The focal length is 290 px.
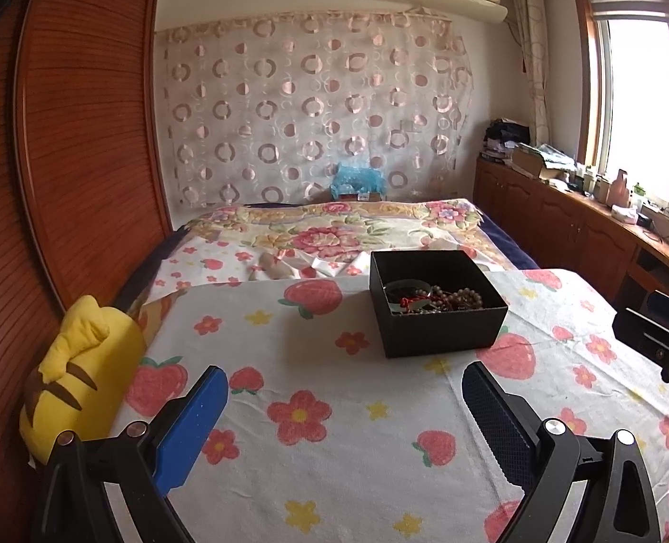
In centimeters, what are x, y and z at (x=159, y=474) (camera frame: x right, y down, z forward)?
(-4.5, 5.1, 5.1)

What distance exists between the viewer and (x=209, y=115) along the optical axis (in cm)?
173.9

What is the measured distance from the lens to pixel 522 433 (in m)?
0.059

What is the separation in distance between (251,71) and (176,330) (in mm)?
1981

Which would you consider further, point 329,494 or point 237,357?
point 237,357

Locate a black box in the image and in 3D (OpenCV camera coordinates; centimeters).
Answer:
(437, 304), at (12.0, 3.8, 32.7)

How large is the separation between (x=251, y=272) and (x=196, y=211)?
145.4 centimetres

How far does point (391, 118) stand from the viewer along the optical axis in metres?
1.875

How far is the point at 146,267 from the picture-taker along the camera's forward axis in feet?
2.891

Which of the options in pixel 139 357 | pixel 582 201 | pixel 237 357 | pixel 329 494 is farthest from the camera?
pixel 582 201

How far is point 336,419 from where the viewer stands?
0.737 feet

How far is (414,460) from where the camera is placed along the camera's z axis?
0.187 meters

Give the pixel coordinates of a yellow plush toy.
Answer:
(80,370)

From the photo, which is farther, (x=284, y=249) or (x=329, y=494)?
(x=284, y=249)

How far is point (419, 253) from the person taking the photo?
0.361m

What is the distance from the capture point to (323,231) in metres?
1.246

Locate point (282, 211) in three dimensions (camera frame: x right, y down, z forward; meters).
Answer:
(-0.259, -0.295, 1.414)

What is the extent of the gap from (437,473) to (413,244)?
1.022 m

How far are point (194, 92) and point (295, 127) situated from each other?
81.8cm

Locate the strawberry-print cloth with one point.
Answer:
(346, 437)
